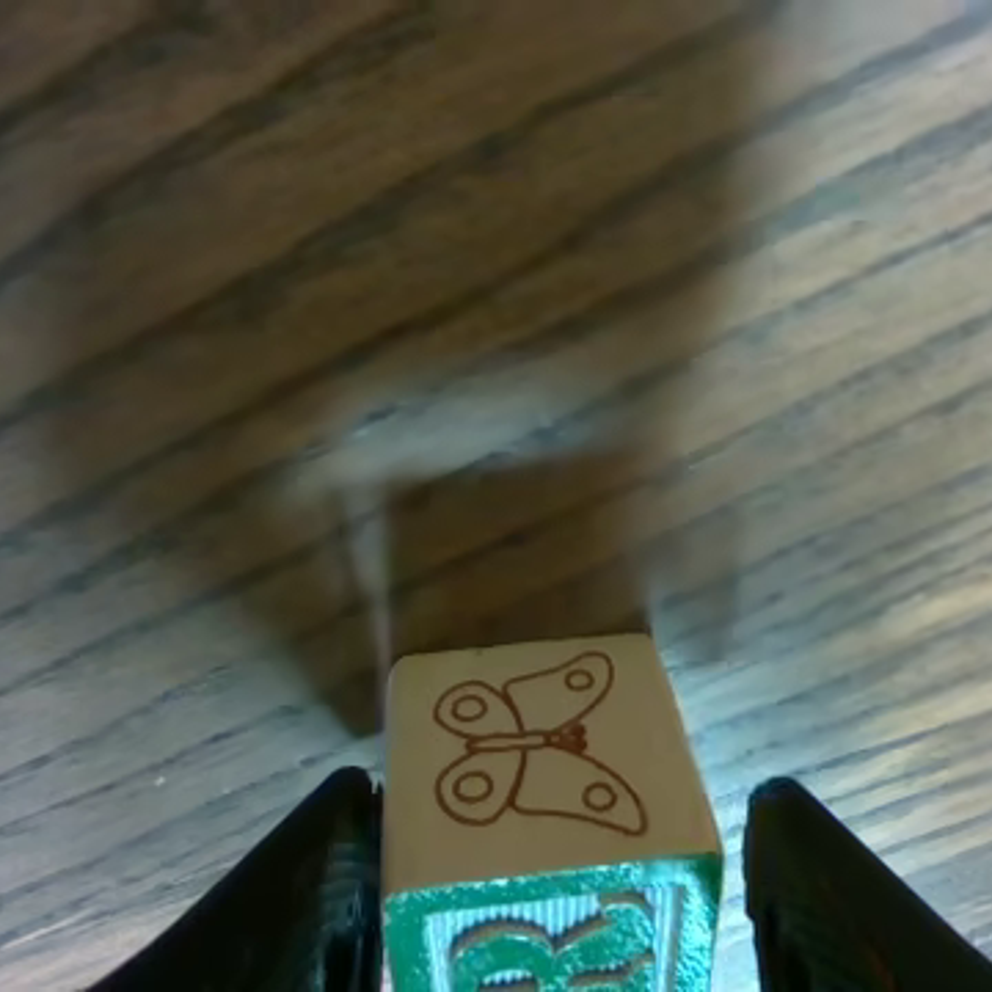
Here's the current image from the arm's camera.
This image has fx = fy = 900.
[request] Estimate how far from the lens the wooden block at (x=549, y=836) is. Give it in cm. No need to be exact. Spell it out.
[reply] eight centimetres
